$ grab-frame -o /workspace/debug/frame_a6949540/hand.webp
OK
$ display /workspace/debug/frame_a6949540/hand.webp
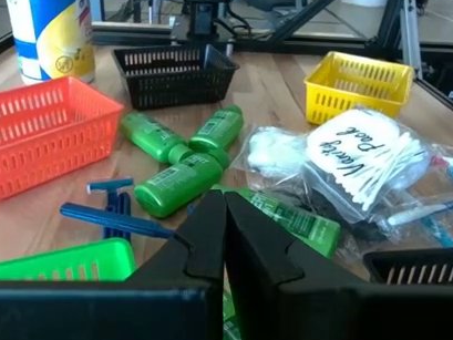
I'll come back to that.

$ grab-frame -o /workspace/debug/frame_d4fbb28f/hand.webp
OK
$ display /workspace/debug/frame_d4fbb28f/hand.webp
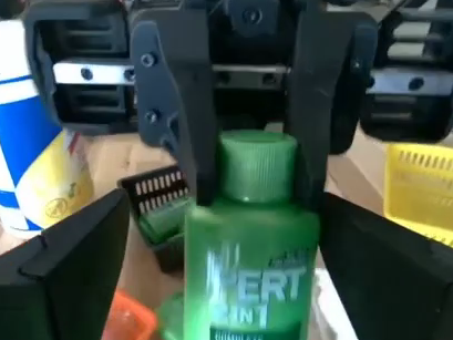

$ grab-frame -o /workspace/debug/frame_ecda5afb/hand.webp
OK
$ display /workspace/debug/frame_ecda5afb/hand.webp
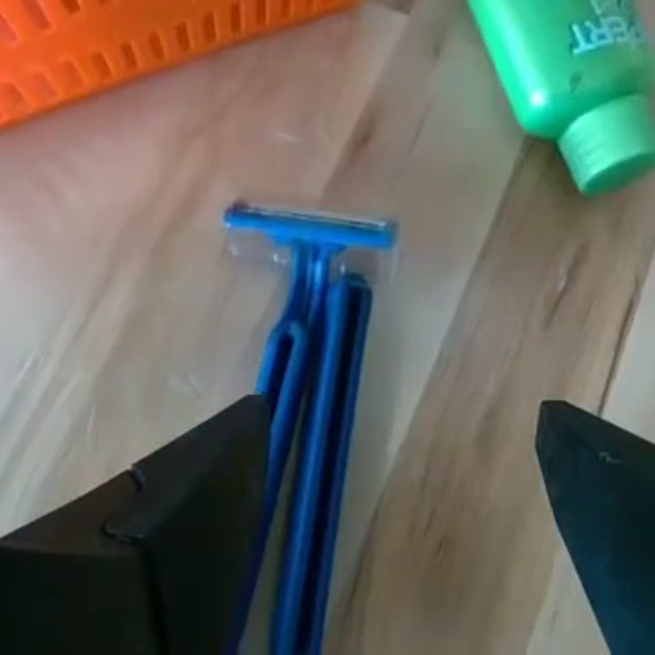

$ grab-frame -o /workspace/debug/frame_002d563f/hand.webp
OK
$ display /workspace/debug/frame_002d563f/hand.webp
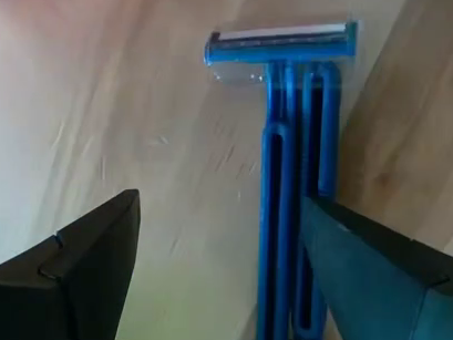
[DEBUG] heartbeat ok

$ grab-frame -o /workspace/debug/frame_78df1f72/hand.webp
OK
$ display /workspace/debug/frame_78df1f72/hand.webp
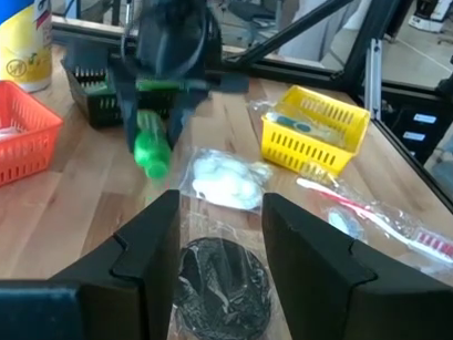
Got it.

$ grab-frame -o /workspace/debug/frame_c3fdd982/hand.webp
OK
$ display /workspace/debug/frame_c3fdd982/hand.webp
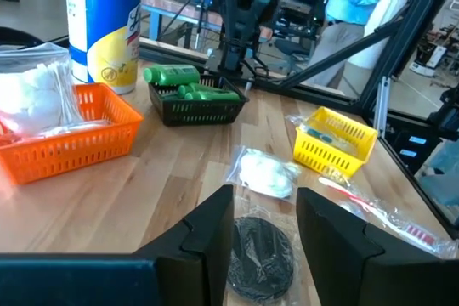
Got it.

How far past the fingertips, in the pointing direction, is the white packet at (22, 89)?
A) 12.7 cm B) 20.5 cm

B

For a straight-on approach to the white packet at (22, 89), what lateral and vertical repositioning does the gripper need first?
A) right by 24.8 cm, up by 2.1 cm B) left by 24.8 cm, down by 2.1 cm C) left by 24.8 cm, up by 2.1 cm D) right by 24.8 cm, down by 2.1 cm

C

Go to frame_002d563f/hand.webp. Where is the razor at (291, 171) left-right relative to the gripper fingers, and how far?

Right by 2.0 cm

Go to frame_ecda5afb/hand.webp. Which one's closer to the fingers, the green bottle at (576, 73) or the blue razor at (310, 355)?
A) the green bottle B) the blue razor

B

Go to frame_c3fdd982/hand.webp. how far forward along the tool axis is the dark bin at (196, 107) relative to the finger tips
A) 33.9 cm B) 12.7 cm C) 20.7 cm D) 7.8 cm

A

